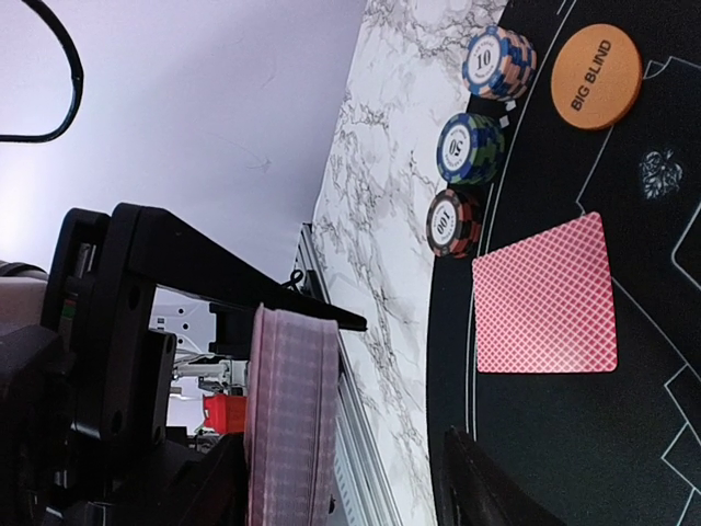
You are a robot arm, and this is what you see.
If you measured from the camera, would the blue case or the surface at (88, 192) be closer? I don't see a blue case.
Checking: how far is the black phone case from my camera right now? I'd need a view that shows the black phone case, and this one doesn't.
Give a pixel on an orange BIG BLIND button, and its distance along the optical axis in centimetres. (597, 77), 11.9 centimeters
